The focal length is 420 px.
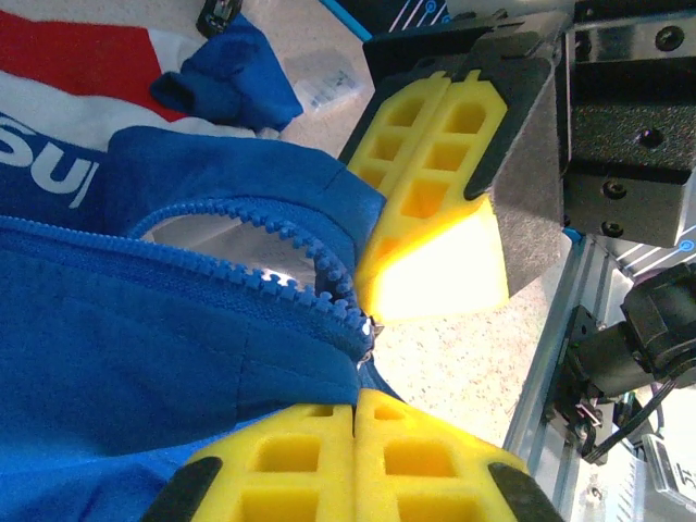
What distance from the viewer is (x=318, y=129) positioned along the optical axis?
469mm

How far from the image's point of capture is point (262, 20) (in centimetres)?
55.5

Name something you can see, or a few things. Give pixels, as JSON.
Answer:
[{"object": "slider", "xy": [373, 326]}]

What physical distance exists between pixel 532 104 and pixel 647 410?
396mm

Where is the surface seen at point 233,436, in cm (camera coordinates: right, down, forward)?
(-1.9, 2.9, 7.0)

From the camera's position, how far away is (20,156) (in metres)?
0.249

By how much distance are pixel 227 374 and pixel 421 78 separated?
0.094 meters

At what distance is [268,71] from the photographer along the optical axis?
38.4cm

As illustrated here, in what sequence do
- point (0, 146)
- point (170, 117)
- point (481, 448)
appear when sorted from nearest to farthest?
point (481, 448) → point (0, 146) → point (170, 117)

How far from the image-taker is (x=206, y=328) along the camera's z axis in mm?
83

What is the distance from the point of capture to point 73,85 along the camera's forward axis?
0.313 m

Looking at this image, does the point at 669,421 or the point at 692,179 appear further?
the point at 669,421

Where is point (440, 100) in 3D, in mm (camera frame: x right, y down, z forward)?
(24, -42, 110)

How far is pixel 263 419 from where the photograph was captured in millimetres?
78

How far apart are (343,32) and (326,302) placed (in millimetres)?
689

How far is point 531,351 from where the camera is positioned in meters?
0.432

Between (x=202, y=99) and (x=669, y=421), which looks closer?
(x=202, y=99)

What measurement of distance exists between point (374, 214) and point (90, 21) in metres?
0.429
